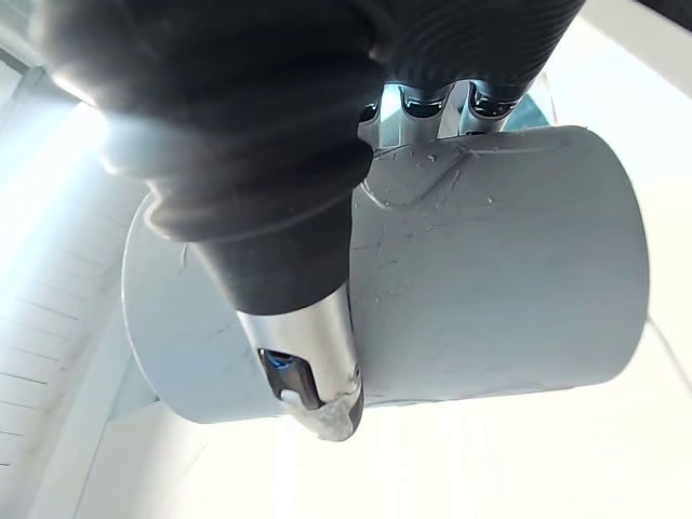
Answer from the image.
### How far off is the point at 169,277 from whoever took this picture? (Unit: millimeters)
93

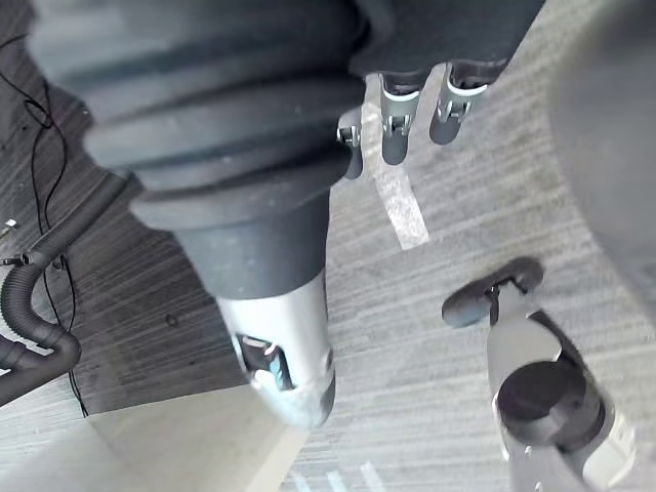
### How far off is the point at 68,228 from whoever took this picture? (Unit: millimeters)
795

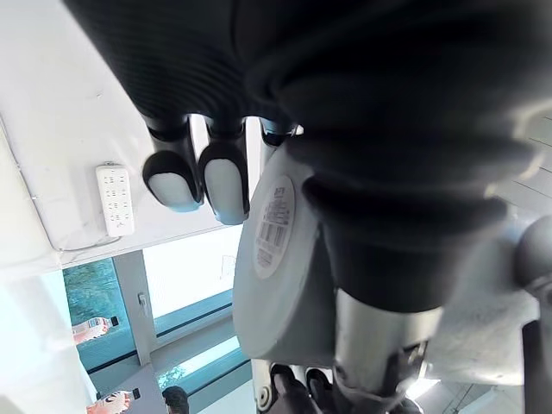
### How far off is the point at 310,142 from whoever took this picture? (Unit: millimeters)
65

